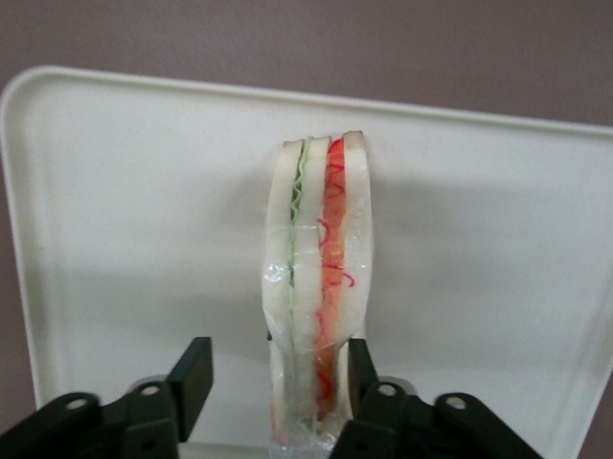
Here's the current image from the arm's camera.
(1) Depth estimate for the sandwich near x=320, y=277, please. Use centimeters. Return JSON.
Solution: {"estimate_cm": 15.5}
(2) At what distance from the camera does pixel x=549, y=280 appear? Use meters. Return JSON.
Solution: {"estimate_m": 0.233}
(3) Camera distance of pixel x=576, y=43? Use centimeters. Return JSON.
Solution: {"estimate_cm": 19.5}
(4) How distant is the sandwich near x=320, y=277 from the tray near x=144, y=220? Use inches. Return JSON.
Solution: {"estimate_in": 4.9}
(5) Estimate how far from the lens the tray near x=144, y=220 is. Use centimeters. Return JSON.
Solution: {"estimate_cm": 22.1}
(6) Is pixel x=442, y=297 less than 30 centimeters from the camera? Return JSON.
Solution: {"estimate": true}
